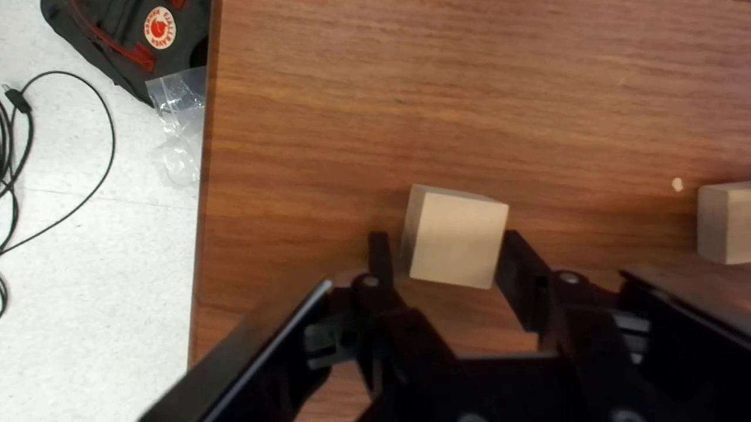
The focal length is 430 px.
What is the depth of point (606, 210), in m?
0.178
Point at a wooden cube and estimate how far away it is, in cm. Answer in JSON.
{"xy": [457, 243], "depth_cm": 15.2}
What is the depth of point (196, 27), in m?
0.698
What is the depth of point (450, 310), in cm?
18.2
